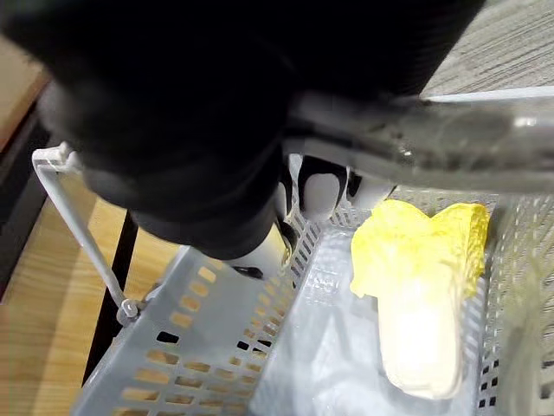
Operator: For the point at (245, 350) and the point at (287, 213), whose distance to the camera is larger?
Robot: The point at (245, 350).
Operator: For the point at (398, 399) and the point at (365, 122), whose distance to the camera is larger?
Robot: The point at (398, 399).
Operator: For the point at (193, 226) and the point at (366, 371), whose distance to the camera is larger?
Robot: The point at (366, 371).
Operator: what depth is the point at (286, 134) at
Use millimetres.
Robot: About 70 mm.
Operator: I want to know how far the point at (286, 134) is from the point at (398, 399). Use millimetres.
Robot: About 261 mm.
